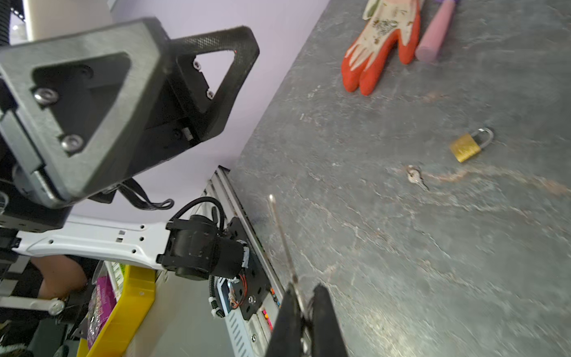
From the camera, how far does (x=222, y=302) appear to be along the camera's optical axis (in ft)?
1.838

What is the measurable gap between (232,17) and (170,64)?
2.024 ft

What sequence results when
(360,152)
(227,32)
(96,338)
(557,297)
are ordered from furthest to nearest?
(96,338) → (360,152) → (557,297) → (227,32)

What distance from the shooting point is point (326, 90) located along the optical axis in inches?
20.98

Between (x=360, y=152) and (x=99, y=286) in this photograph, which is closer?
(x=360, y=152)

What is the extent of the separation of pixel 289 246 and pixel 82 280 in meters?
1.140

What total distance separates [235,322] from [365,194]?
12.42 inches

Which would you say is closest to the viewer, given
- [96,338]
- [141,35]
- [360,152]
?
[141,35]

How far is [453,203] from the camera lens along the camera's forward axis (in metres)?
0.292

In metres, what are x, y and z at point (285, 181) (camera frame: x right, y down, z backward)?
(0.002, 0.004, -0.538)

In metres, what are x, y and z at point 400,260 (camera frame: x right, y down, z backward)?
(0.134, 0.087, -0.319)

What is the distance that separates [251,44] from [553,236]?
0.282 metres

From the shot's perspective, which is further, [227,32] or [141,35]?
[227,32]

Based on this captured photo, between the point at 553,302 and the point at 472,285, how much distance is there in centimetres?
5.8

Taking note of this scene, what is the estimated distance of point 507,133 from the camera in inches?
10.60

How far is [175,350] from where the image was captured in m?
0.630

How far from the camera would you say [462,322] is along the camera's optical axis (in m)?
0.258

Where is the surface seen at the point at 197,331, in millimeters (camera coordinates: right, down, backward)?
(-171, 279, -591)

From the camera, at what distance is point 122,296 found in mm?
742

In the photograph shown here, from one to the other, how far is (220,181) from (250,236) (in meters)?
0.252

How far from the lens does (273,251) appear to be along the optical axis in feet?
1.626

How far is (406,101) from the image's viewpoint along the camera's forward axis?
1.238 feet

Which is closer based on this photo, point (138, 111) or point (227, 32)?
point (138, 111)
